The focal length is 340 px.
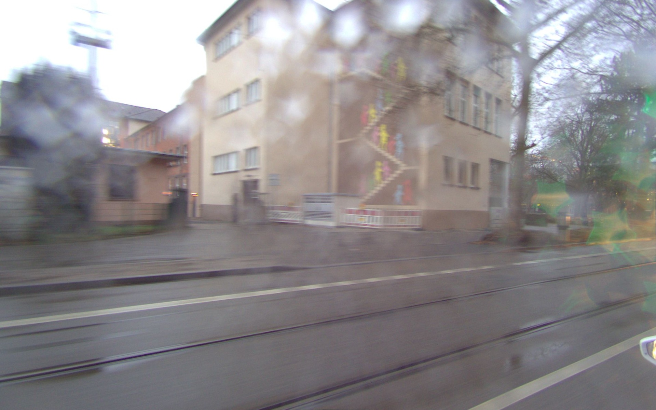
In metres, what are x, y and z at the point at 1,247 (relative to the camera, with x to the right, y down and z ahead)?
(-8.85, 1.03, 9.05)

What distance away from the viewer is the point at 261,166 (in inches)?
770

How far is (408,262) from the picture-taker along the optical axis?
686 inches

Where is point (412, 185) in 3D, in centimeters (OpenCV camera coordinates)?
(431, -110, 1768)

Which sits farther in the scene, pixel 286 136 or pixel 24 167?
pixel 286 136

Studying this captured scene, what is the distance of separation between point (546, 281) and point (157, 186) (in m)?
16.0

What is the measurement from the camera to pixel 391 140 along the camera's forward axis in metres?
19.6

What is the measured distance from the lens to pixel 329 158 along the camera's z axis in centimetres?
2356

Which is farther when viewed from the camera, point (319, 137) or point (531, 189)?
point (319, 137)

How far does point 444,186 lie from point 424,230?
349cm

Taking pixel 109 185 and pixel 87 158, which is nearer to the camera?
pixel 87 158

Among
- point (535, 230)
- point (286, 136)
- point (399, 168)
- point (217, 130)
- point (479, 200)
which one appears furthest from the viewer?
point (217, 130)

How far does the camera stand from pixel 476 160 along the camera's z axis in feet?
72.8

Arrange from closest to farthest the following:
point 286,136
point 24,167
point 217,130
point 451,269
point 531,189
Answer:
1. point 451,269
2. point 24,167
3. point 531,189
4. point 286,136
5. point 217,130

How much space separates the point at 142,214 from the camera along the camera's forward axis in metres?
15.8

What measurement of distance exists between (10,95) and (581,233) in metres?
22.6

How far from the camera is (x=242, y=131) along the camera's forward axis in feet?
72.1

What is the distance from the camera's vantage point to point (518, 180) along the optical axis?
43.2ft

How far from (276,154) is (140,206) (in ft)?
24.7

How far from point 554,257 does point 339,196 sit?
33.9 ft

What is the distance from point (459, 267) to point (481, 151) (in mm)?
17013

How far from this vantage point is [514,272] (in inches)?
300

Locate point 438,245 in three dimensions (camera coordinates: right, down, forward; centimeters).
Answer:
(557, 188, 1743)
